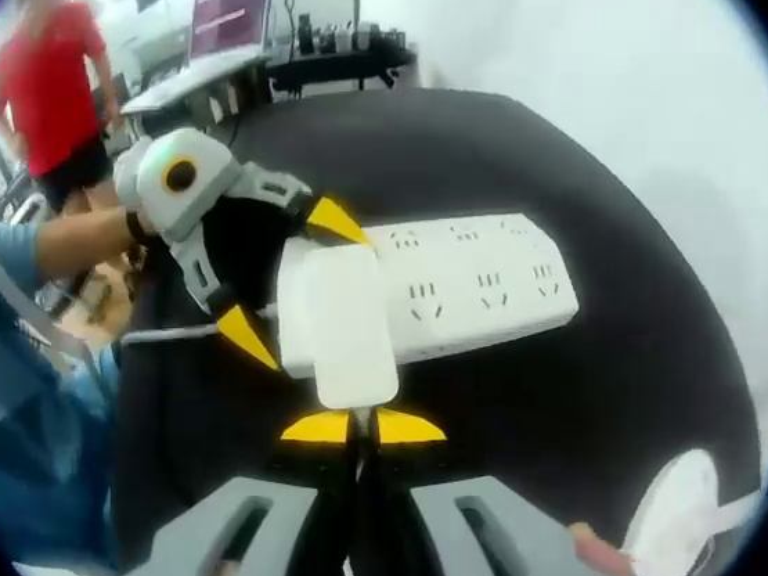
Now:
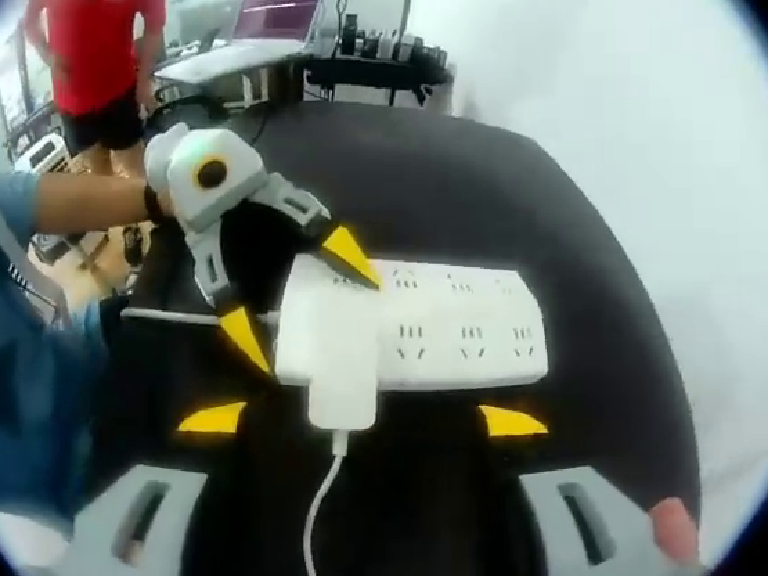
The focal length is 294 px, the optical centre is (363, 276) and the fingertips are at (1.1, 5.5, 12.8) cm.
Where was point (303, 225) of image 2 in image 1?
[284, 206]
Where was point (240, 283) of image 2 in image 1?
[231, 282]
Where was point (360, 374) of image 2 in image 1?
[374, 346]
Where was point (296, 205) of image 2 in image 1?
[274, 189]
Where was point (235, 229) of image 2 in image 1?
[218, 229]
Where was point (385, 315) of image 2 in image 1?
[390, 278]
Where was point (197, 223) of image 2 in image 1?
[177, 231]
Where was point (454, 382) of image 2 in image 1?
[482, 338]
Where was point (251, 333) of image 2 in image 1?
[251, 330]
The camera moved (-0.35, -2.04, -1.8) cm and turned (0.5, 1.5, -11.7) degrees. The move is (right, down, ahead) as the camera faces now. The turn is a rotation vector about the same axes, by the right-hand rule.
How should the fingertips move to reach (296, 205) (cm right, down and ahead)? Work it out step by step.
In image 1: (274, 189)
Lens distortion: too large to triangulate
Depth ≈ 21.8 cm
Right of the camera ≈ -5.2 cm
Down from the camera ≈ -5.5 cm
Offset = (right, down, depth) - fingertips = (-5.2, -5.5, 21.8) - (1.1, 5.5, 12.8) = (-6.3, -11.0, 9.0) cm
Is that point where the fingertips would close? no
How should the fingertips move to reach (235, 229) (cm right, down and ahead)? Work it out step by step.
In image 1: (218, 229)
Lens distortion: too large to triangulate
Depth ≈ 22.9 cm
Right of the camera ≈ -10.8 cm
Down from the camera ≈ -4.0 cm
Offset = (right, down, depth) - fingertips = (-10.8, -4.0, 22.9) - (1.1, 5.5, 12.8) = (-11.9, -9.5, 10.1) cm
Is that point where the fingertips would close? no
